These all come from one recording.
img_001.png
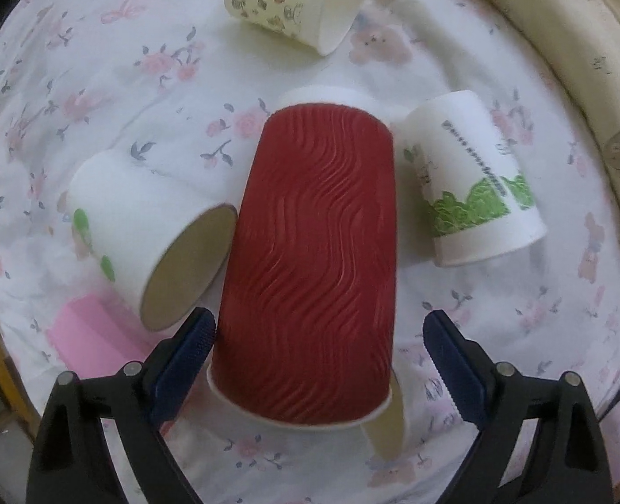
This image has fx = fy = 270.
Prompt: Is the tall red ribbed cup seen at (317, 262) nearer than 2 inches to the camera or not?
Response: No.

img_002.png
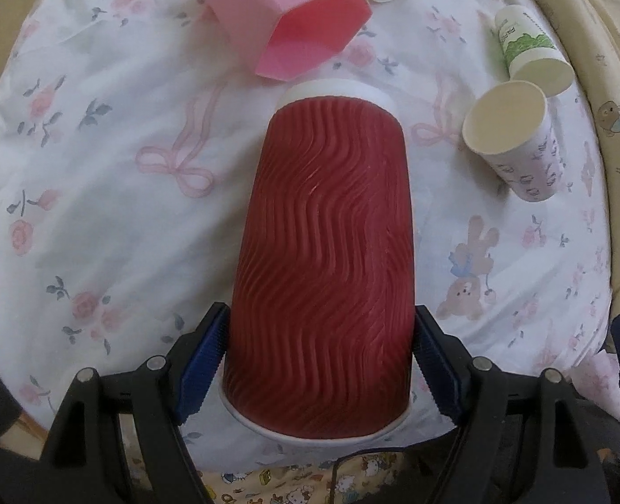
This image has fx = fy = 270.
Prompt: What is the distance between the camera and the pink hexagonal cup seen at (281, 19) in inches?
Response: 2.9

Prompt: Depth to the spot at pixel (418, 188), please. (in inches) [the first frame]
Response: 6.0

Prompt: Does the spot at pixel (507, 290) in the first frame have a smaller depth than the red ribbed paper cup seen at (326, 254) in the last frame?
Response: No.

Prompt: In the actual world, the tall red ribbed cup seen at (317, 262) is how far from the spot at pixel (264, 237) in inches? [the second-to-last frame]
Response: 0.8

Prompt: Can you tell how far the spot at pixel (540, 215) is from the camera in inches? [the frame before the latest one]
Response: 5.8

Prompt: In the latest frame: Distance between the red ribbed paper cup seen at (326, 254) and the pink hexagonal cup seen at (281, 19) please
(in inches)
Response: 3.4

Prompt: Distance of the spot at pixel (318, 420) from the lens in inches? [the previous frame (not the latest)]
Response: 3.1

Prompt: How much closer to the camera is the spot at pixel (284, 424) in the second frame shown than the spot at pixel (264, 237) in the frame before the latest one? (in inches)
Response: 0.8

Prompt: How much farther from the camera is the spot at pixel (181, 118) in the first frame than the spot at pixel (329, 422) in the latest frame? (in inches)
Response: 2.8

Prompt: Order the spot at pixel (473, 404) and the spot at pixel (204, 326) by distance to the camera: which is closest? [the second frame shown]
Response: spot at pixel (473, 404)

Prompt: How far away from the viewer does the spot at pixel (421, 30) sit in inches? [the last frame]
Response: 5.5

